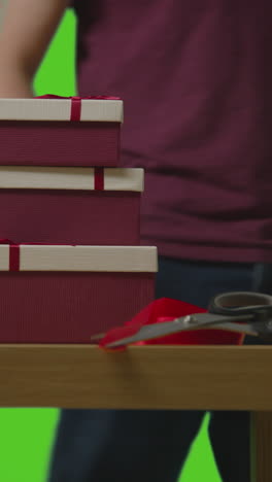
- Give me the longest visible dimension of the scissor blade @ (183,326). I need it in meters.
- 0.16 metres.
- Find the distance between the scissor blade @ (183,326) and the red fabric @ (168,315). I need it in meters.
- 0.10 metres.
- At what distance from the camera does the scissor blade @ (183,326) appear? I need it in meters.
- 1.20 metres.
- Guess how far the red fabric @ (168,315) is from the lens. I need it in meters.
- 1.30 metres.
